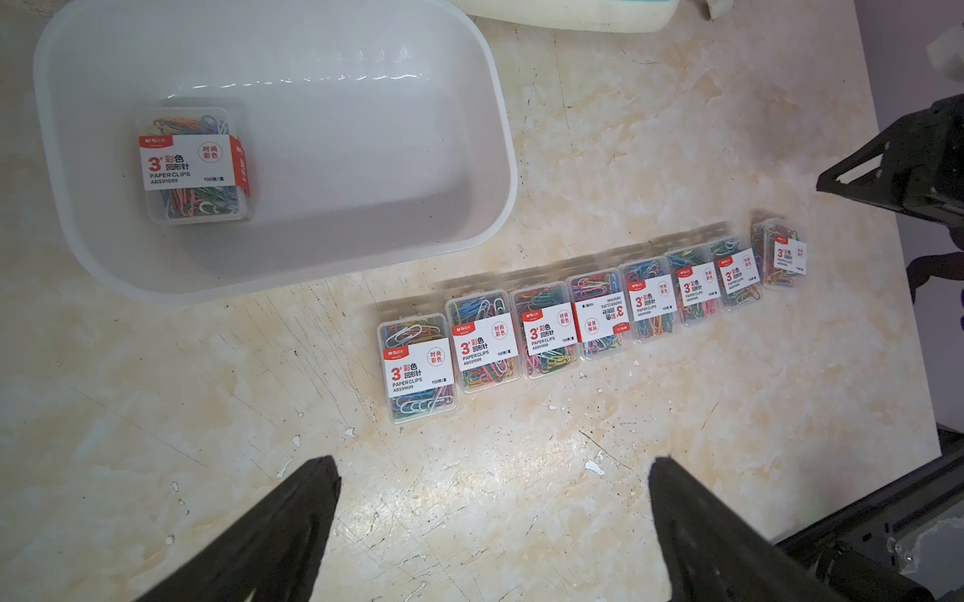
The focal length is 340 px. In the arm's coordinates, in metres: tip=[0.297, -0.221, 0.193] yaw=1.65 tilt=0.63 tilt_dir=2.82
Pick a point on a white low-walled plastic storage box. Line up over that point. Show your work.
White low-walled plastic storage box: at (359, 93)
Where the gripper would land: (427, 388)
Error right in the picture ≈ -0.054 m
Error up in the picture ≈ 0.212 m
Picture right, in the arm's axes = (cos(yaw), sin(yaw)) = (cos(1.65), sin(1.65)) = (-0.079, 0.997)
Picture up, in the arm's axes = (-sin(yaw), cos(yaw)) = (-0.997, -0.079)
Move = error right * picture right + error up * picture up = -0.054 * (-0.079, 0.997) + 0.212 * (-0.997, -0.079) = (-0.207, -0.071) m
Goal = tip + move = (0.297, -0.221) + (-0.207, -0.071) = (0.090, -0.292) m
Length of the move = sqrt((-0.207)^2 + (-0.071)^2) = 0.219 m
Lined up before moving (within 0.02 m)? 0.219 >= 0.02, so no
